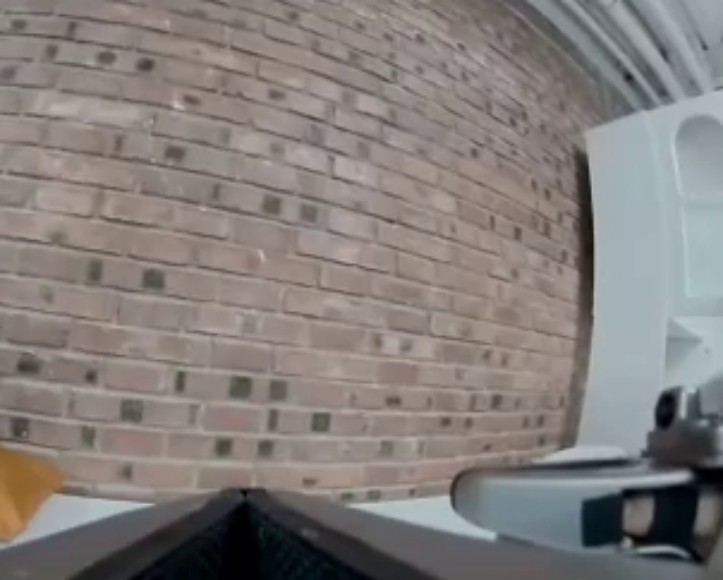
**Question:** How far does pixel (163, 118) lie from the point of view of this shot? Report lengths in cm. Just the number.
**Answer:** 56.2

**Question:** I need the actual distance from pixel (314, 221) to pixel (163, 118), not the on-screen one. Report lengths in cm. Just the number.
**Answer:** 35.1

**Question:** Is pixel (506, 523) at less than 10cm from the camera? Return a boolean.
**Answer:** false

